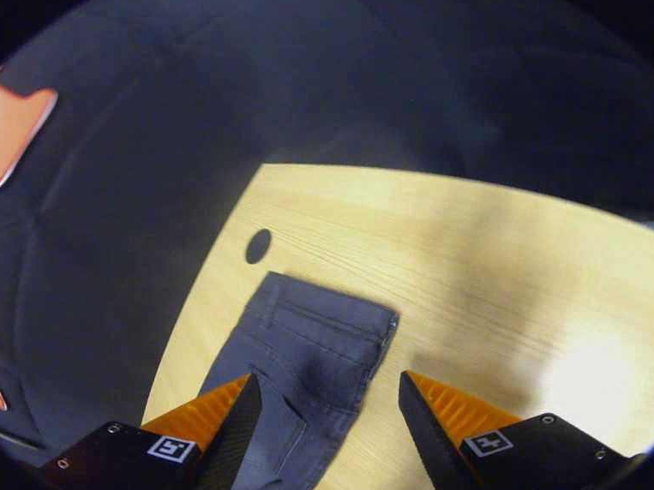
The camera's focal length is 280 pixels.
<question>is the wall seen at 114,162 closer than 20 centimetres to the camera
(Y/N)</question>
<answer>N</answer>
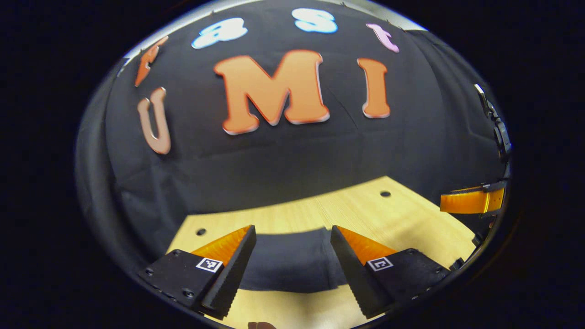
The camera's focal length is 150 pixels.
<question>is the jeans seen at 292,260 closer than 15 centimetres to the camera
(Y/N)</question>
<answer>N</answer>
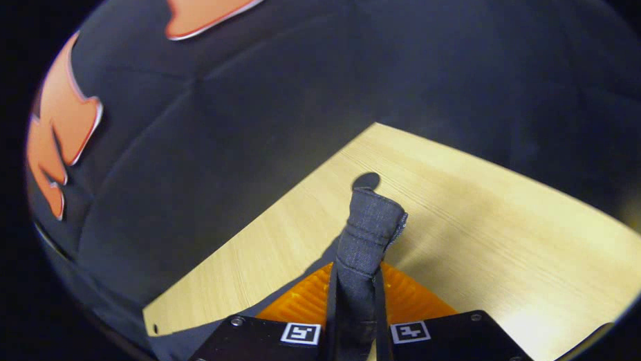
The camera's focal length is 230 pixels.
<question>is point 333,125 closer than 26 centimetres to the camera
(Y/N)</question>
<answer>N</answer>
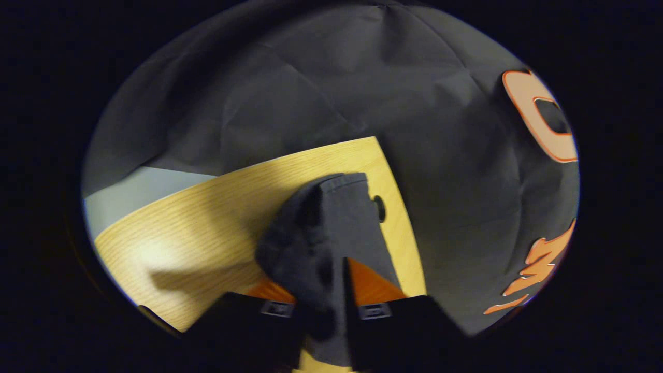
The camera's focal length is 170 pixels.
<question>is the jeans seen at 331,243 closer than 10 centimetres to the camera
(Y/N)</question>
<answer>N</answer>
